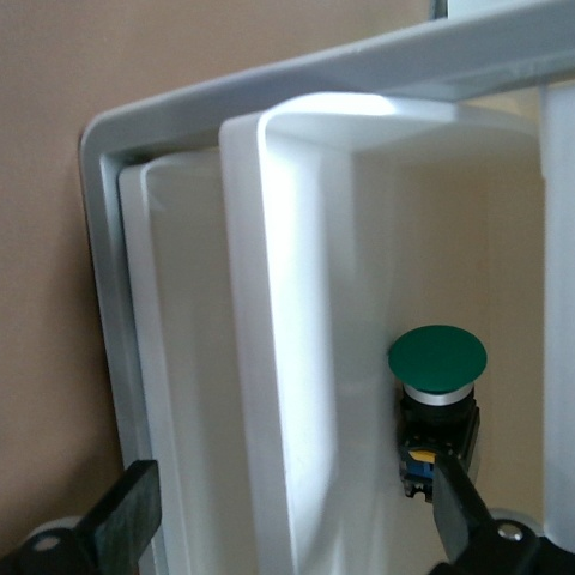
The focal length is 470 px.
In the wrist camera image, what side-to-side and up-down translation aligns the tool tip with the green button @ (435, 358) (inches)? Answer: right 2.1 in and up 1.3 in
How far ahead of your fingertips is the green button @ (435, 358), counting only the way the gripper faces (inches)? Answer: 1.0 in
